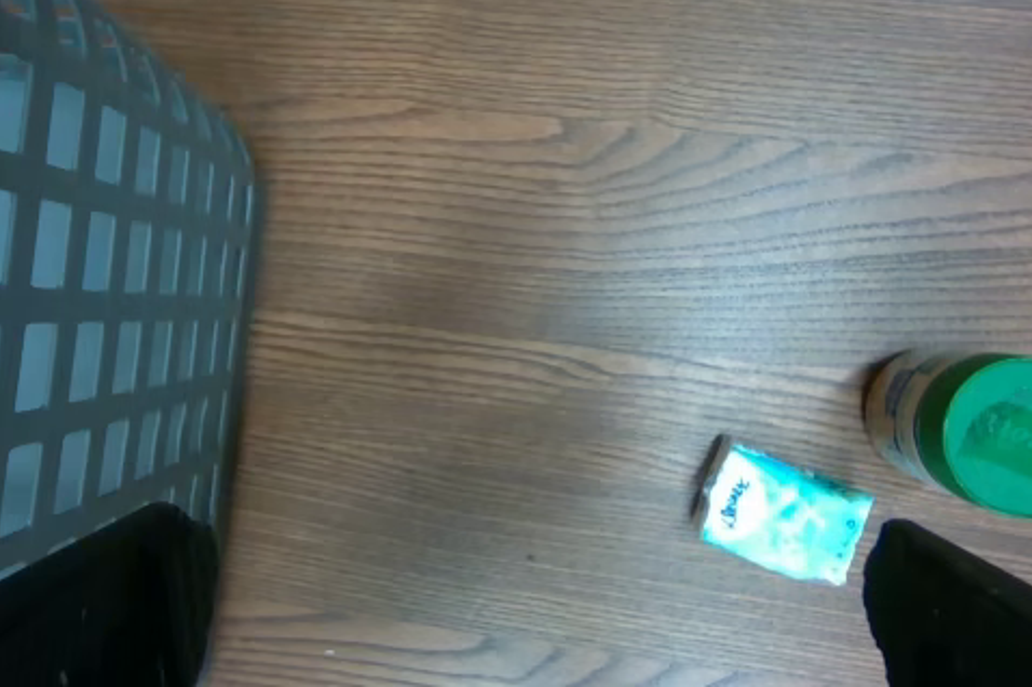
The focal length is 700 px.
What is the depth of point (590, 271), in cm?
38.2
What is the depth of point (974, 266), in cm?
36.6
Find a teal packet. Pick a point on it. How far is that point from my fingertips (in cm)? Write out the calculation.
Where the fingertips would meet: at (527, 548), depth ≈ 9.5 cm
Teal packet: at (778, 515), depth ≈ 34.3 cm
Ahead = object depth - fingertip depth = 34.3 - 9.5 = 24.8 cm
Right of the fingertips ≈ 12.1 cm
Down from the fingertips ≈ 7.2 cm
Distance = √(ahead² + right² + down²) = √(24.8² + 12.1² + 7.2²) = 28.5 cm
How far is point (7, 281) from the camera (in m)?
0.189
